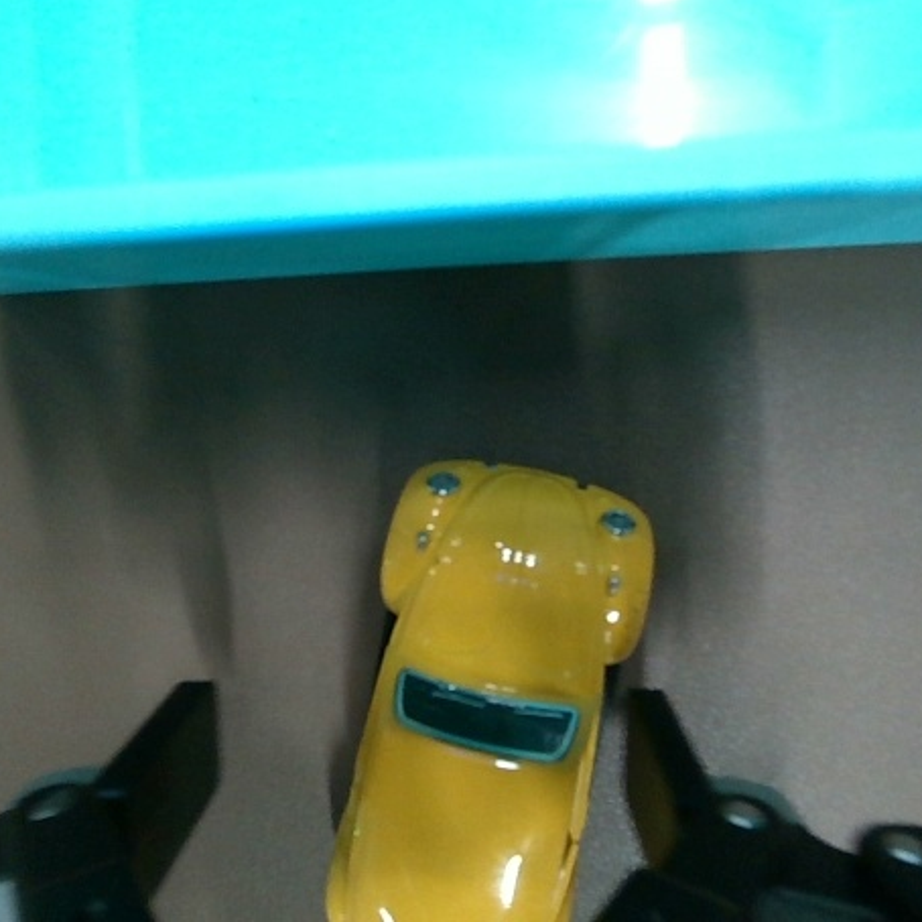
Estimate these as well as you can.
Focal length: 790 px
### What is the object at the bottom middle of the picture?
It is a yellow toy car.

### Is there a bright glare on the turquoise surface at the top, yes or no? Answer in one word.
Yes

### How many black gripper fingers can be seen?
Two gripper fingers can be seen.

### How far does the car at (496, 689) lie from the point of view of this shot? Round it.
Roughly 13 centimeters

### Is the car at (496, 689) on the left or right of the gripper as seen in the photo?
Right

